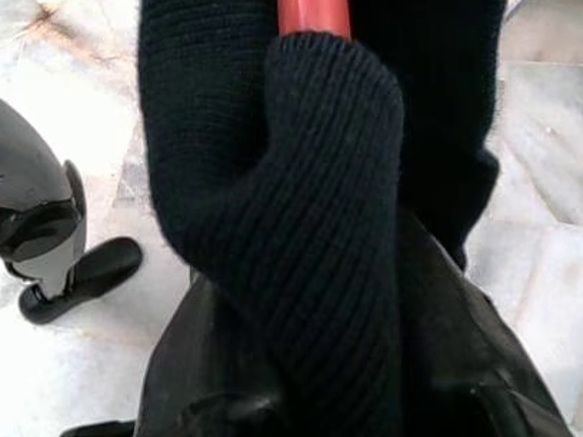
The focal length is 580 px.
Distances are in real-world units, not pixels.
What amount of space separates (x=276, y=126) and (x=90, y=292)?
0.848 m

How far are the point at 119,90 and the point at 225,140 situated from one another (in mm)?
996

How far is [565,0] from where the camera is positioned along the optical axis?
3.610 ft

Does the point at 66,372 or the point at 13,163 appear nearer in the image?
the point at 13,163

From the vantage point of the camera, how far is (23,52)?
1.011m

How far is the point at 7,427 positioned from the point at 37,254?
0.414 metres

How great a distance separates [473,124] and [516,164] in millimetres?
949

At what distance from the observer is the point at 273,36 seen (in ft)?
0.214

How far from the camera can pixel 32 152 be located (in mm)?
426

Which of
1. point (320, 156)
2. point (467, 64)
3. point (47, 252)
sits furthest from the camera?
point (47, 252)

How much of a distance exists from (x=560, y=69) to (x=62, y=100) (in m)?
0.886

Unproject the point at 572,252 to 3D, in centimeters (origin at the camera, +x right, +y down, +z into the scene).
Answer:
(45.2, 5.4, 93.5)

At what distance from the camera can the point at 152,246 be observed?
2.932 feet

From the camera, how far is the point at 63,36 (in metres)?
1.026

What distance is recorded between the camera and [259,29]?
65 millimetres

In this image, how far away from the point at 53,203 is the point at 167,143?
463mm

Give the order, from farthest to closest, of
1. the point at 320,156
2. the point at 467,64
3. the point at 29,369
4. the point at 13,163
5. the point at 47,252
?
the point at 29,369 → the point at 47,252 → the point at 13,163 → the point at 467,64 → the point at 320,156

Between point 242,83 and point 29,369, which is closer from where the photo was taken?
point 242,83

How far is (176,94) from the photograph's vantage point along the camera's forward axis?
6.4cm

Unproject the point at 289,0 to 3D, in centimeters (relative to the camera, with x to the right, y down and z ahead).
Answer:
(0.0, -2.4, 6.5)

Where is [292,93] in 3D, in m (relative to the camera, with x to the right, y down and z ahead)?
(0.000, -0.013, 0.058)

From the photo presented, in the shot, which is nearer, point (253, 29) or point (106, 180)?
point (253, 29)

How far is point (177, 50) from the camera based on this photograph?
6.5cm
